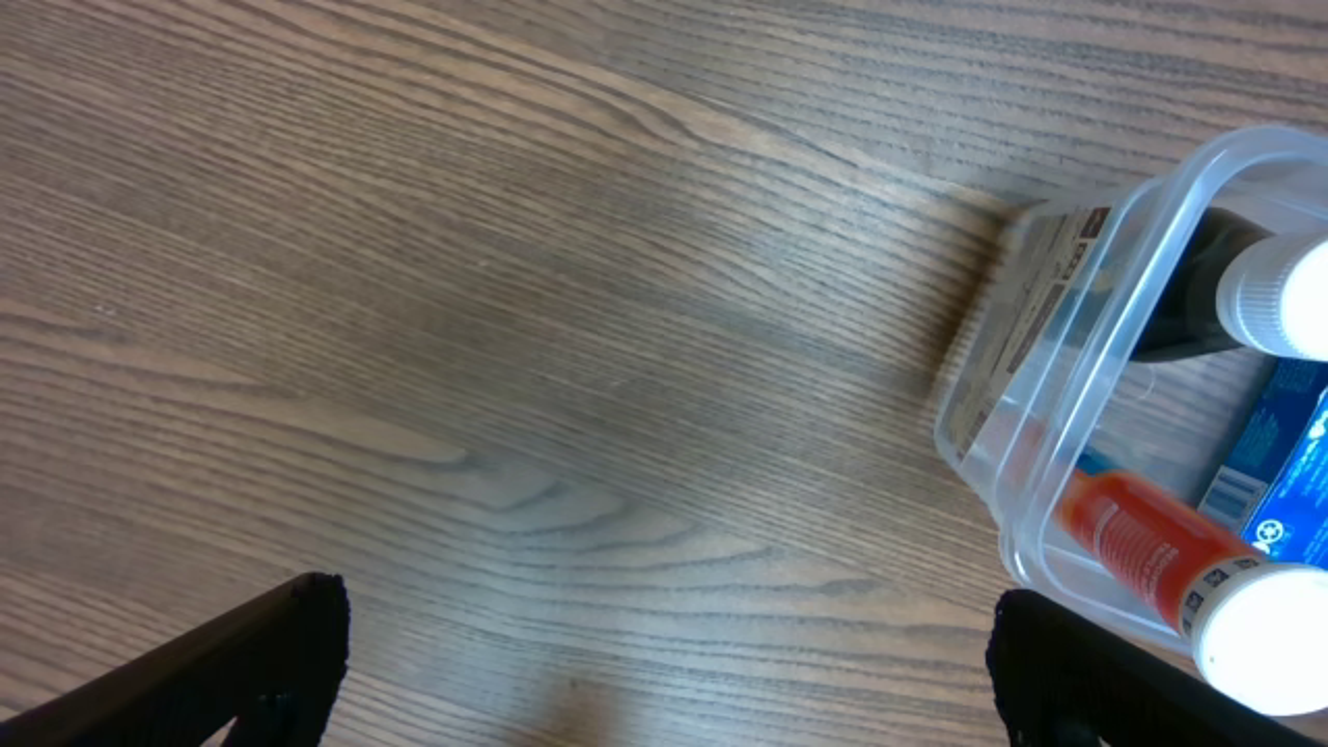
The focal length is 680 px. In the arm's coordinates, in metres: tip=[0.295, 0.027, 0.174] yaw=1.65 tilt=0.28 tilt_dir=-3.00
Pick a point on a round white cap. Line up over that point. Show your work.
Round white cap: pixel (1275, 279)
Where the gripper would land: (671, 377)
Gap right in the picture: about 0.139 m
Gap up in the picture: about 0.046 m
Picture right, in the arm's axes = (cos(yaw), sin(yaw)) = (cos(1.65), sin(1.65)) = (-0.079, 0.997)
Picture up, in the arm's axes = (-sin(yaw), cos(yaw)) = (-0.997, -0.079)
Move = gap right * picture right + gap up * picture up = 0.139 * (-0.079, 0.997) + 0.046 * (-0.997, -0.079) = (-0.057, 0.135) m
Target = tip + move = (0.295, 0.027) + (-0.057, 0.135) = (0.238, 0.162) m
Length of the move = sqrt((-0.057)^2 + 0.135^2) = 0.147 m
Lined up to begin with (within 0.02 m)? 0.147 >= 0.02, so no
